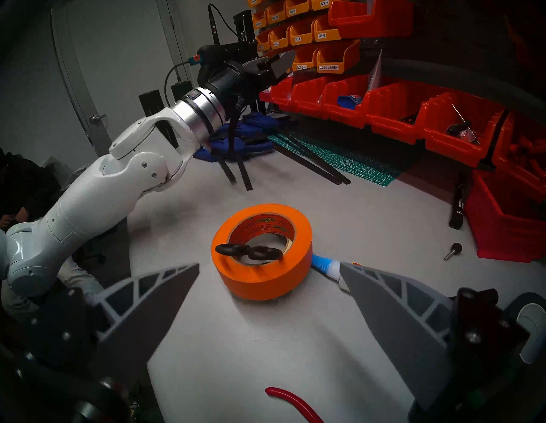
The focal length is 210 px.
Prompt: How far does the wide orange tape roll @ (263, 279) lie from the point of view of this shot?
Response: around 191 millimeters

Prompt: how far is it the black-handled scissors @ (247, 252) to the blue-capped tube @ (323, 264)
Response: around 102 millimeters

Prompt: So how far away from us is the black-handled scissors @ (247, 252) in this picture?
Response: around 195 millimeters

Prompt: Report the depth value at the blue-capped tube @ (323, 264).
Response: around 245 millimeters

